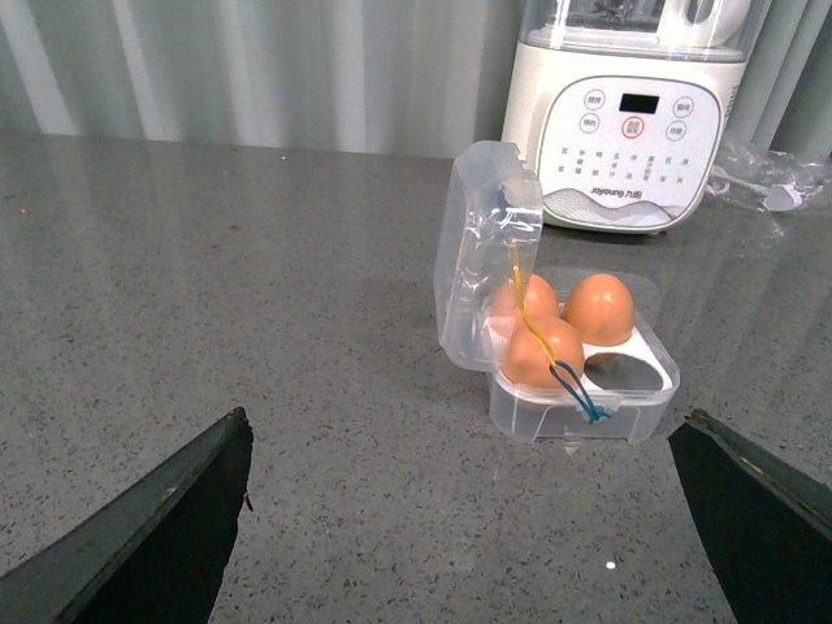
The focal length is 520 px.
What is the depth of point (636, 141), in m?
0.453
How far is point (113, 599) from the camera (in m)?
0.062
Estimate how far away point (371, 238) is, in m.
0.493
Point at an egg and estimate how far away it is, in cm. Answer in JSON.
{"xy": [524, 364], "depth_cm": 26.1}
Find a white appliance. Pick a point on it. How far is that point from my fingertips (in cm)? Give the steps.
Where the fingertips would meet: at (460, 429), depth ≈ 10.2 cm
White appliance: at (625, 85), depth ≈ 43.3 cm
Forward = object depth − fingertip depth = 43.3 − 10.2 = 33.1 cm
Right of the fingertips ≈ 16.9 cm
Down from the fingertips ≈ -21.9 cm
Distance = √(forward² + right² + down²) = √(33.1² + 16.9² + (-21.9)²) = 43.1 cm
